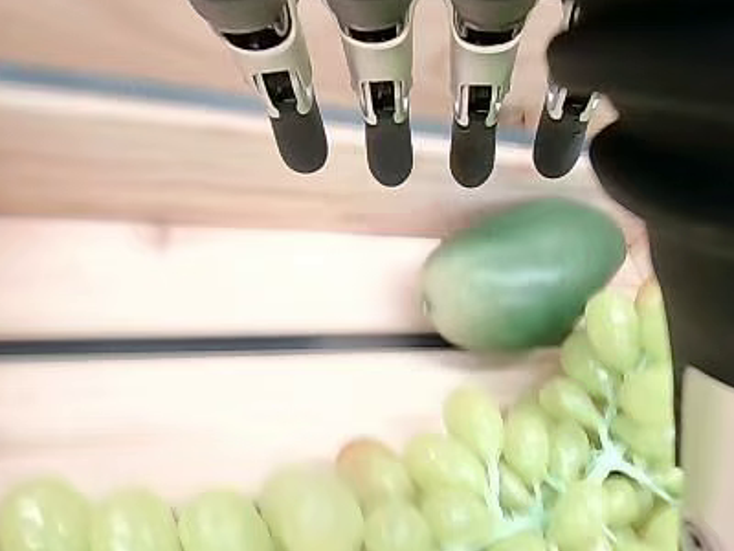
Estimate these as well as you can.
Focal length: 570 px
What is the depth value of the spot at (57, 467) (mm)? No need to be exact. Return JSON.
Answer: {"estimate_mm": 208}
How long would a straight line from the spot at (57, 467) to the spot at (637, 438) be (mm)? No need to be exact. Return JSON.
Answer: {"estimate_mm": 208}
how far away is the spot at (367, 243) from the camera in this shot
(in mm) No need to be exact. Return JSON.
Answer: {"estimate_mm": 295}
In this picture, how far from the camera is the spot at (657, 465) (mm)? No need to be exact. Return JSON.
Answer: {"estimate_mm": 202}
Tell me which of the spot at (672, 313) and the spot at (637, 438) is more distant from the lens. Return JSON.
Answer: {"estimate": "spot at (637, 438)"}
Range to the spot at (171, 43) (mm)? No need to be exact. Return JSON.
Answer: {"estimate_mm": 223}
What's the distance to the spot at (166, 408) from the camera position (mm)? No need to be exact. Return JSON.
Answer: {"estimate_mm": 230}
